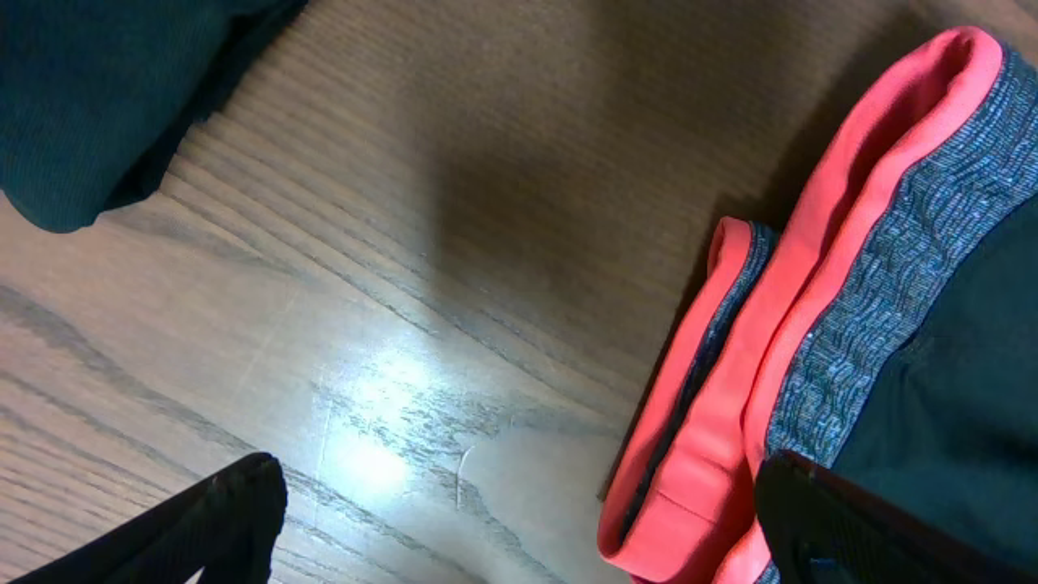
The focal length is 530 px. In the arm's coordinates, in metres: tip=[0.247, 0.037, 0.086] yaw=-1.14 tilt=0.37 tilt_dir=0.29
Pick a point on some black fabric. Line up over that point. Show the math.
Black fabric: at (120, 67)
Spot straight below the gripper: (505, 358)
Error right in the picture ≈ -0.108 m
Error up in the picture ≈ 0.089 m
Picture right, in the arm's axes = (cos(yaw), sin(yaw)) = (cos(-1.14), sin(-1.14)) = (0.418, -0.909)
Picture up, in the arm's axes = (-sin(yaw), cos(yaw)) = (0.909, 0.418)
Move = error right * picture right + error up * picture up = -0.108 * (0.418, -0.909) + 0.089 * (0.909, 0.418) = (0.036, 0.135) m
New position = tip + move = (0.247, 0.037) + (0.036, 0.135) = (0.283, 0.172) m
Distance to move = sqrt(0.036^2 + 0.135^2) = 0.140 m
Lined up already (within 0.02 m)? 0.140 >= 0.02, so no
